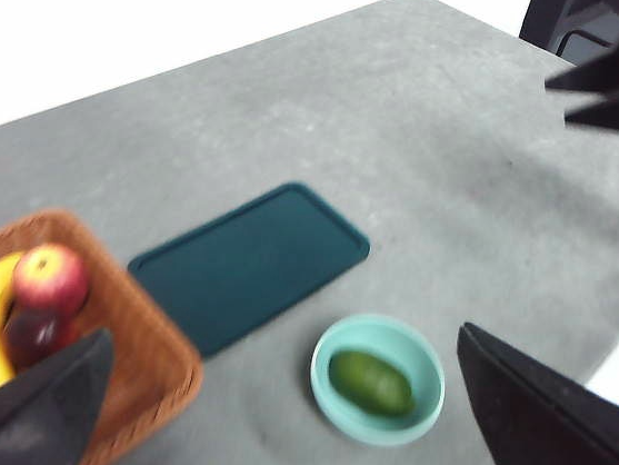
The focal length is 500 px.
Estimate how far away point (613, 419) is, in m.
0.08
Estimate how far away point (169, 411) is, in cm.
42.0
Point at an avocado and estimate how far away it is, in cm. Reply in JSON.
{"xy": [369, 382], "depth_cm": 46.4}
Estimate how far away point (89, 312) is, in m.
0.54
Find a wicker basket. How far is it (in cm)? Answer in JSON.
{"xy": [157, 376], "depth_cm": 48.5}
